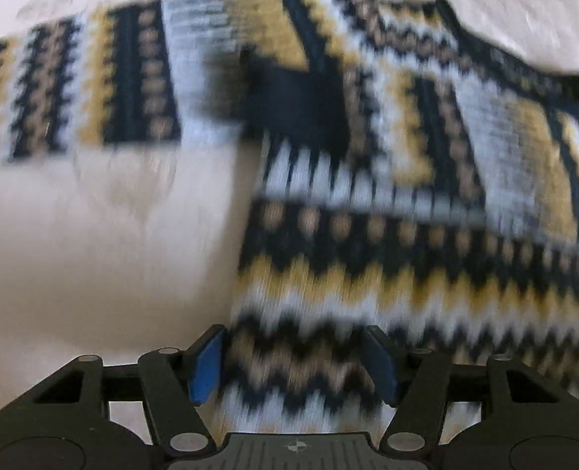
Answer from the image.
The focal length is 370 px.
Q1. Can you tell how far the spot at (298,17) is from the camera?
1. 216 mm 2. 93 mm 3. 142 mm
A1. 1.

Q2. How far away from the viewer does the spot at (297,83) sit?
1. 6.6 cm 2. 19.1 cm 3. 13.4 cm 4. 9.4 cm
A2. 2.

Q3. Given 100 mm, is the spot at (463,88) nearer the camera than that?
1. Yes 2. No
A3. 2.

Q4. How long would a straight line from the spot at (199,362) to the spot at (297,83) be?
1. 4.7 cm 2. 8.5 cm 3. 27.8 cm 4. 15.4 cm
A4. 4.

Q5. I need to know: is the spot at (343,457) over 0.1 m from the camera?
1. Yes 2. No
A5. 2.

